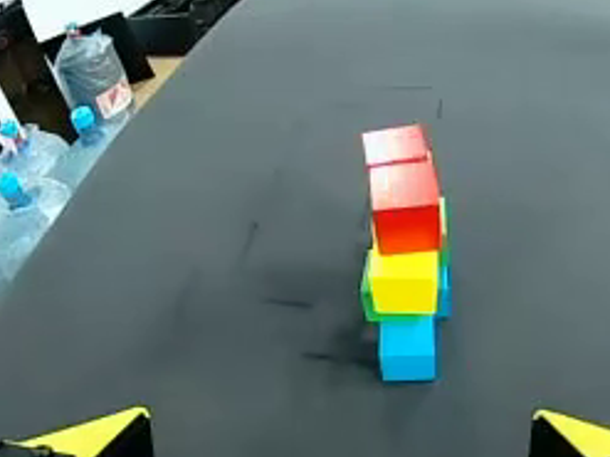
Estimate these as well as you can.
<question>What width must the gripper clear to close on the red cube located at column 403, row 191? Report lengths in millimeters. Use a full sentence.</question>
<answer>The red cube located at column 403, row 191 measures 28mm across.</answer>
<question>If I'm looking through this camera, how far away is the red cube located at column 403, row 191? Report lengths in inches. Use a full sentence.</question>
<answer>From the lens, the red cube located at column 403, row 191 is about 9.1in away.</answer>
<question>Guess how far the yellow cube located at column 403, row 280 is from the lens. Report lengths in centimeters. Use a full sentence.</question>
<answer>The yellow cube located at column 403, row 280 lies at roughly 24.1cm from the camera.</answer>
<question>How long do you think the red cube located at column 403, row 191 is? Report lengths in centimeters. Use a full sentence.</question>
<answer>A ruler laid along the red cube located at column 403, row 191 would read about 4.1cm.</answer>
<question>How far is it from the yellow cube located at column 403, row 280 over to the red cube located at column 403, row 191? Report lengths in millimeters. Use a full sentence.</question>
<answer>The Euclidean distance from the yellow cube located at column 403, row 280 to the red cube located at column 403, row 191 measures 42mm.</answer>
